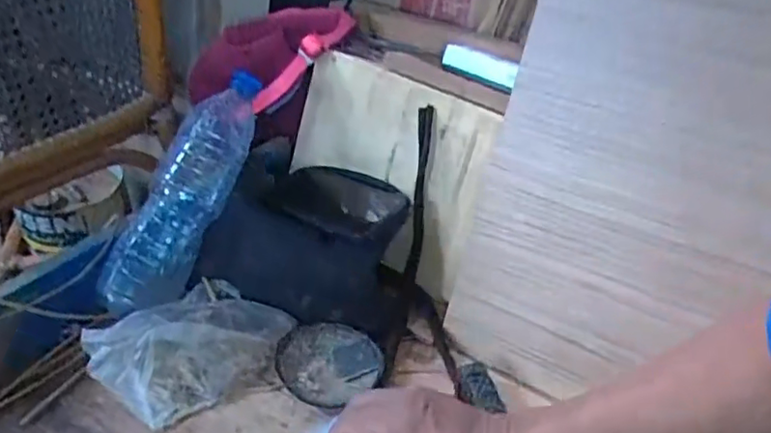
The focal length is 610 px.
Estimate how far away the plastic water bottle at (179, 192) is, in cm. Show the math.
Edges: (244, 70), (121, 316)
True span ≈ 27.9 cm
Span in pixels = √((244 − 121)² + (316 − 70)²) = 275 px
Depth = focal length × true span / span in pixels = 610 × 27.9 / 275 = 61.9 cm
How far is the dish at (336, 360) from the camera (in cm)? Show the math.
Edges: (274, 362), (384, 362)
True span ≈ 10.6 cm
Span in pixels = 384 − 274 = 110 px
Depth = focal length × true span / span in pixels = 610 × 10.6 / 110 = 58.8 cm
